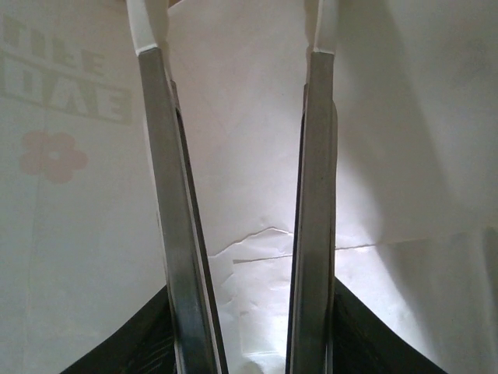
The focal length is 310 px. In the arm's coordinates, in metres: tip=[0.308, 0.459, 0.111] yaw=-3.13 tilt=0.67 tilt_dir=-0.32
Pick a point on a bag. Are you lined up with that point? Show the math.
Bag: at (241, 117)
Spot straight below the gripper: (253, 289)
Gap right in the image ≈ -0.081 m
Gap up in the image ≈ 0.046 m
Image right, in the arm's axes = (cos(yaw), sin(yaw)) = (cos(-3.13), sin(-3.13)) = (-1.000, -0.012)
Image up, in the arm's axes = (-sin(yaw), cos(yaw)) = (0.012, -1.000)
Move = gap right × image right + gap up × image up = -0.081 × (-1.000, -0.012) + 0.046 × (0.012, -1.000) = (0.082, -0.045) m
Target = tip + move = (0.308, 0.459) + (0.082, -0.045) = (0.390, 0.414) m
Distance to move = √(0.082² + (-0.045)²) = 0.094 m
Lined up (within 0.02 m)? 0.094 ≥ 0.02, so no
